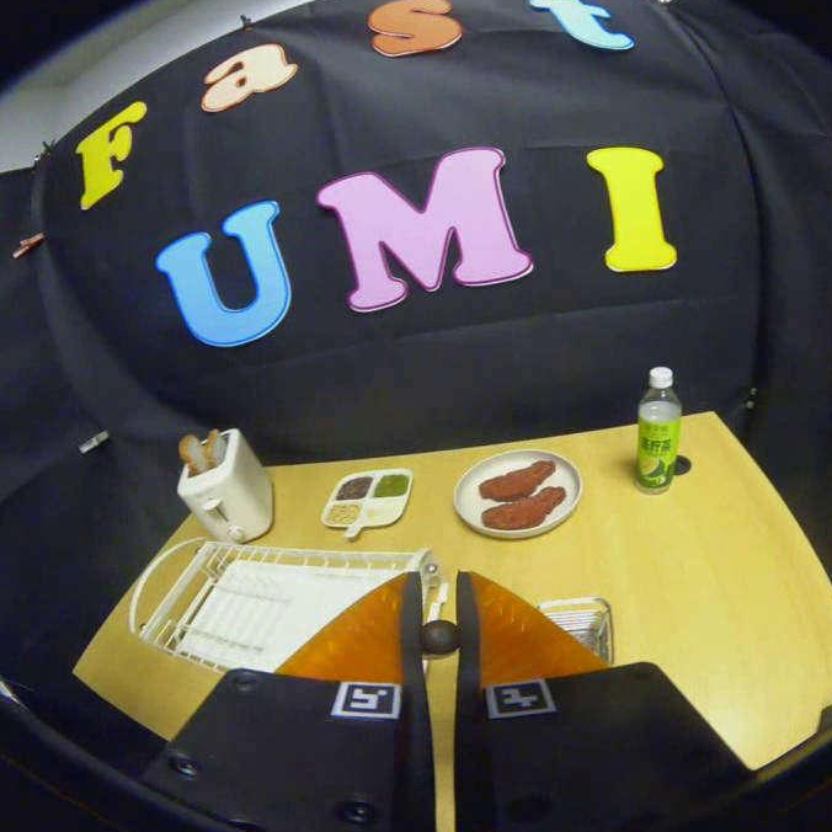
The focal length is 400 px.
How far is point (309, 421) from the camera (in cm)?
86.7
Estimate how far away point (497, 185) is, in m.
0.617
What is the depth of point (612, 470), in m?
0.616
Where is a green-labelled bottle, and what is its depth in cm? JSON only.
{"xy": [659, 435], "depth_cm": 48.7}
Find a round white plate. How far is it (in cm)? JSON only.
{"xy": [563, 480], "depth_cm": 61.4}
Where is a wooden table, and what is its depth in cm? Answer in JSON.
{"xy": [730, 569], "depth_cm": 37.4}
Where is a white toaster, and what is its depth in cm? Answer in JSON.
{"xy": [227, 492], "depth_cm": 59.6}
